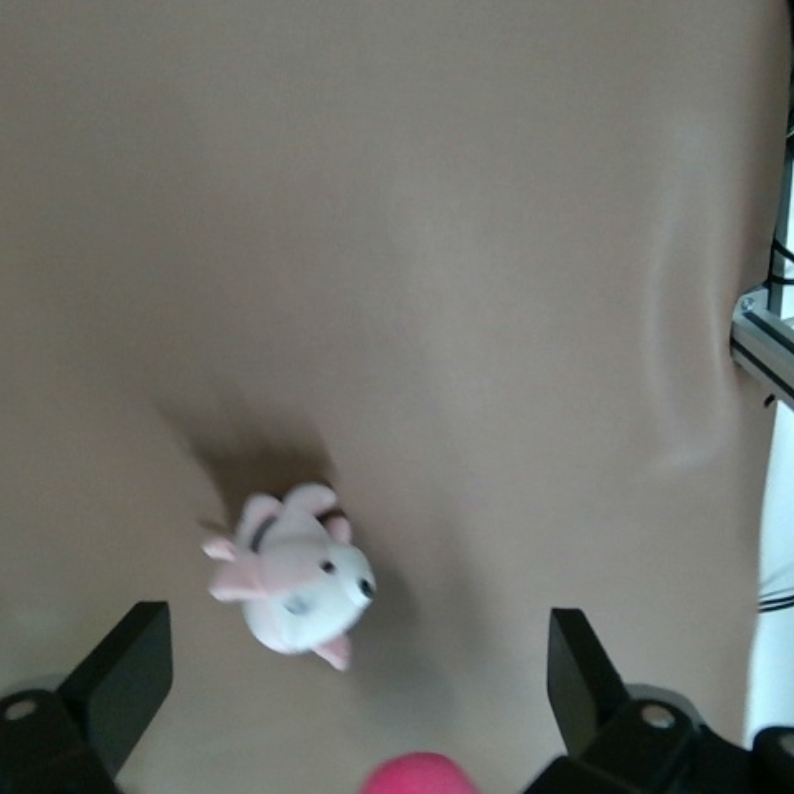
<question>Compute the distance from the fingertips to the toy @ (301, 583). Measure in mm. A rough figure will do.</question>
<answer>410 millimetres.</answer>
